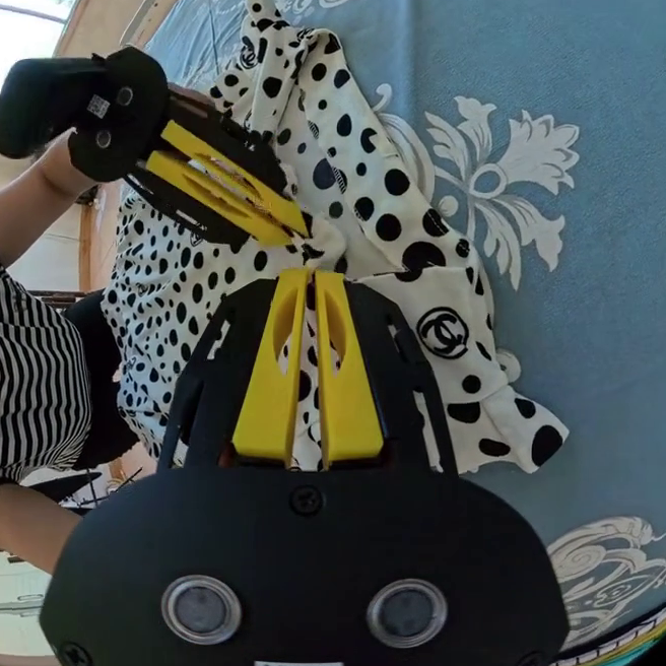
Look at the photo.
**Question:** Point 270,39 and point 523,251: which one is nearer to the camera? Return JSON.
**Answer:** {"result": "point 523,251"}

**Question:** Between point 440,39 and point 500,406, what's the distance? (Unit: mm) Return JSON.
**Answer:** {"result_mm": 233}

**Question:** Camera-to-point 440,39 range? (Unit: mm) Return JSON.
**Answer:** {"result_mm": 119}

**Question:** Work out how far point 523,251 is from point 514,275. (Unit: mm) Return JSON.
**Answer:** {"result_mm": 14}

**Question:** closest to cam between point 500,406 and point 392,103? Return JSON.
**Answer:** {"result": "point 500,406"}

